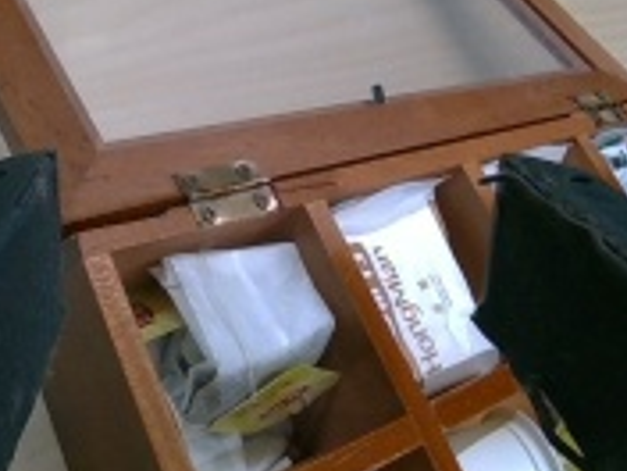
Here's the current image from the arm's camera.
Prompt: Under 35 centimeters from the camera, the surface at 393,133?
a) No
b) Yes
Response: b

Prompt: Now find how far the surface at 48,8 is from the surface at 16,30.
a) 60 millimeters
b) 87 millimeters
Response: a

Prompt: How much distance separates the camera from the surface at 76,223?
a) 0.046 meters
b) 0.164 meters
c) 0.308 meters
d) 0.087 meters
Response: b

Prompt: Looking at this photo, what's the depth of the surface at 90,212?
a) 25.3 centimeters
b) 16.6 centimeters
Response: b

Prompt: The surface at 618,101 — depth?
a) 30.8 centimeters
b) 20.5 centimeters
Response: a

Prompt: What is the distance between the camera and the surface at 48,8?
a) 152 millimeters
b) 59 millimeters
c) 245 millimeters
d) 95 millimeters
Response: c

